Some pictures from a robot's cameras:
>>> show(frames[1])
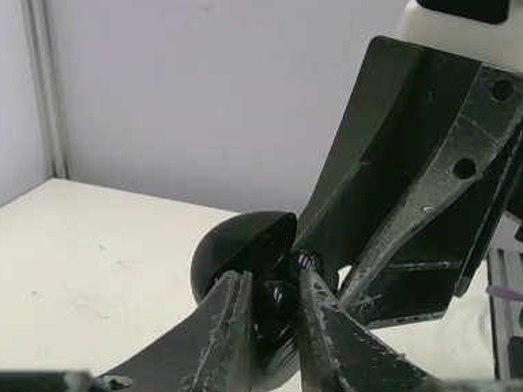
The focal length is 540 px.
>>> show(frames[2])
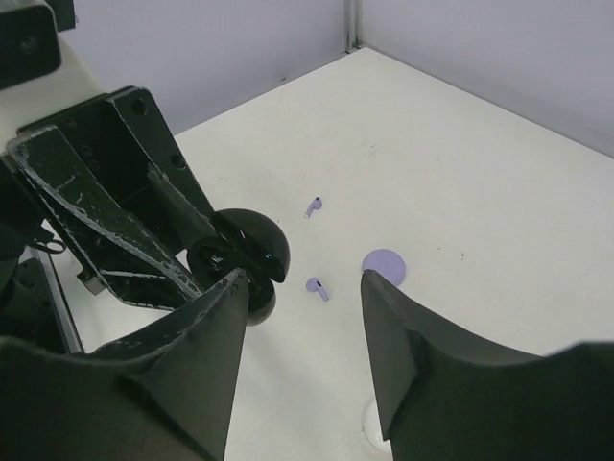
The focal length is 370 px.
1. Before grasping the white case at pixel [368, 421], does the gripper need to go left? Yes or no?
No
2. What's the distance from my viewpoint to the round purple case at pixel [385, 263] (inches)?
17 inches
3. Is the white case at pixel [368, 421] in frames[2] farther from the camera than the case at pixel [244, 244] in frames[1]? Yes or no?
Yes
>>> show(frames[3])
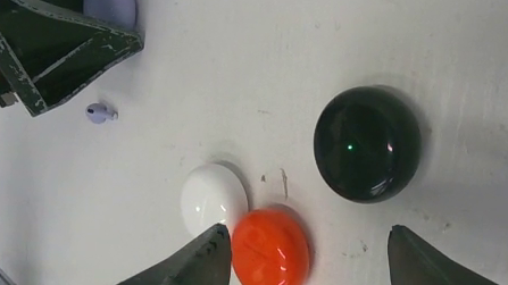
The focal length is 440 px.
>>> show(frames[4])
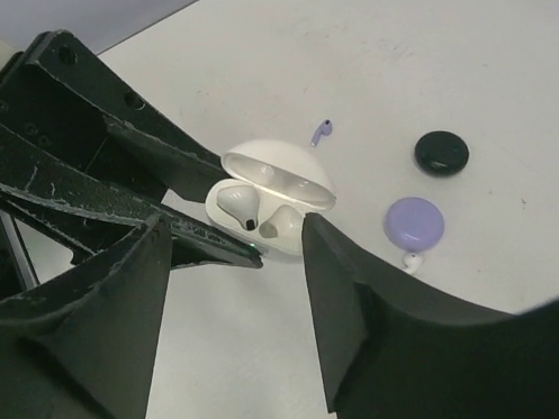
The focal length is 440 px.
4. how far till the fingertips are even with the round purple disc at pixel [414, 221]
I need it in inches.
5 inches
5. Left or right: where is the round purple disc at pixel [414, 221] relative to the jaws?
Right
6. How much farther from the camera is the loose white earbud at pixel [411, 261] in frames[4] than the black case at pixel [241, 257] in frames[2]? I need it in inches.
8 inches
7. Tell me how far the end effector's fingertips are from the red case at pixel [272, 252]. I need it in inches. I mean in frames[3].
3 inches
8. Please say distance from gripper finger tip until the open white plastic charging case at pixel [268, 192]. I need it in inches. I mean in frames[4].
1 inch
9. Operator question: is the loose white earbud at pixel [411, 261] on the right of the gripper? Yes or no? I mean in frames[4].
Yes
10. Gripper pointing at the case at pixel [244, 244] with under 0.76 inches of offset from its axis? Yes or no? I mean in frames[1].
Yes
